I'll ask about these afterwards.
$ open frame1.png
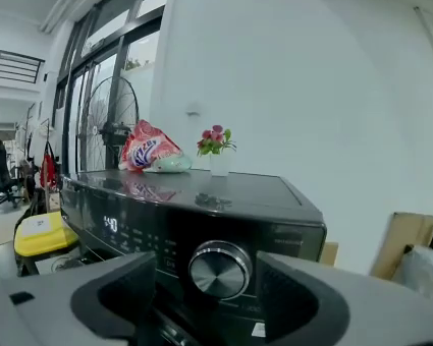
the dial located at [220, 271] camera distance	14 centimetres.
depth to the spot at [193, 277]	14 centimetres.
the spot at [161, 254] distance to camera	17 centimetres.
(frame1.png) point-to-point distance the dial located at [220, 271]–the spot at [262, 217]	7 centimetres.
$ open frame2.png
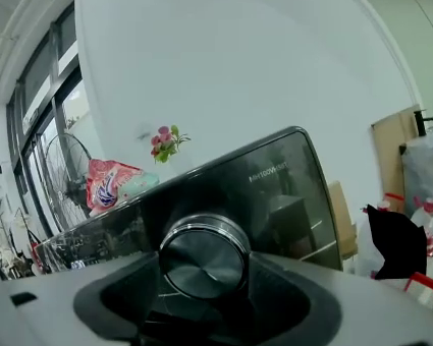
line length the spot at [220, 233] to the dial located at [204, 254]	2 centimetres.
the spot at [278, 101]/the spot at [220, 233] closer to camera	The spot at [220, 233].
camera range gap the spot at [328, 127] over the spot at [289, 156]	67 centimetres.
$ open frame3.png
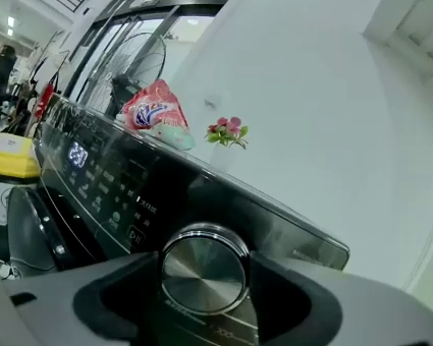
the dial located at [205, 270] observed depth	9 centimetres.
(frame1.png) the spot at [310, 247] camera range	13 centimetres.
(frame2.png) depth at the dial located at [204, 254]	9 centimetres.
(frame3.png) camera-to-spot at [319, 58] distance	81 centimetres.
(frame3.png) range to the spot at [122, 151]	13 centimetres.
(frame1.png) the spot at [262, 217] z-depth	15 centimetres.
